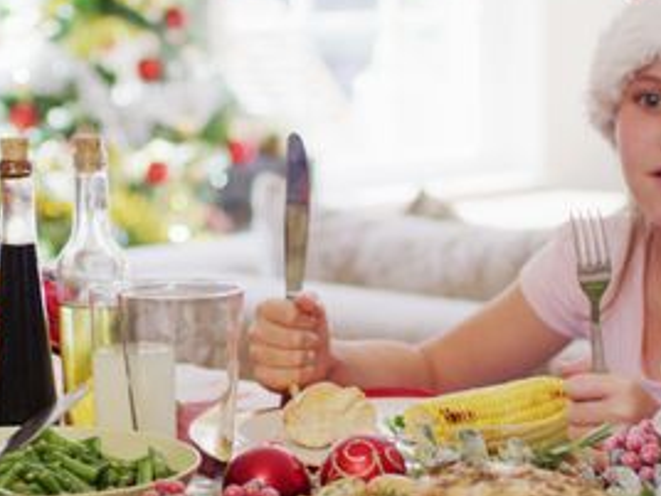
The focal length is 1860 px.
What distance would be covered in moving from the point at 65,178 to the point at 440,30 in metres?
2.18

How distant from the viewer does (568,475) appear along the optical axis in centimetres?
141

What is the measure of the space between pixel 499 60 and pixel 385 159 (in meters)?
0.60

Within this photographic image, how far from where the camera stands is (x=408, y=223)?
141 inches

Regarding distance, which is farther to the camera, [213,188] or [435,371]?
[213,188]

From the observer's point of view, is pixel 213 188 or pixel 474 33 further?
pixel 474 33

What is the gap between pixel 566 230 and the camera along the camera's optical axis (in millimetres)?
2520

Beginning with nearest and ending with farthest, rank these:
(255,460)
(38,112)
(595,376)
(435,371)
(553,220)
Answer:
(255,460)
(595,376)
(435,371)
(38,112)
(553,220)

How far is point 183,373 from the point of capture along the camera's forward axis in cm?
171

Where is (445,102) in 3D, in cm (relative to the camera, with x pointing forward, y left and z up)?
(683, -42, 53)

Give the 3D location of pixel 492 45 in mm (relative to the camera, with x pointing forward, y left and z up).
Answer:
(6859, -592, 742)

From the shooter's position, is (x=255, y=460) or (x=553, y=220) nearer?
(x=255, y=460)

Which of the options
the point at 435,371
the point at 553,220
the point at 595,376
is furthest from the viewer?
the point at 553,220

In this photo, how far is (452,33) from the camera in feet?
22.3

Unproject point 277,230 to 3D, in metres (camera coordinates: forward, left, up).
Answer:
(3.71, 0.11, 0.03)

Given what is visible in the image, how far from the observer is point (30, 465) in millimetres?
1435

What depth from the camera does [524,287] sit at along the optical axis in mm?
2477

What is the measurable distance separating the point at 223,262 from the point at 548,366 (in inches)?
53.9

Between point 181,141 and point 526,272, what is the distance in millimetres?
2971

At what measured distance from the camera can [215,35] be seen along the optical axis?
19.4 feet

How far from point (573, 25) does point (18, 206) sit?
5344 mm

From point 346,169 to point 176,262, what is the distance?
2.56m

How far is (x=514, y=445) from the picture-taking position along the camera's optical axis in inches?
58.9
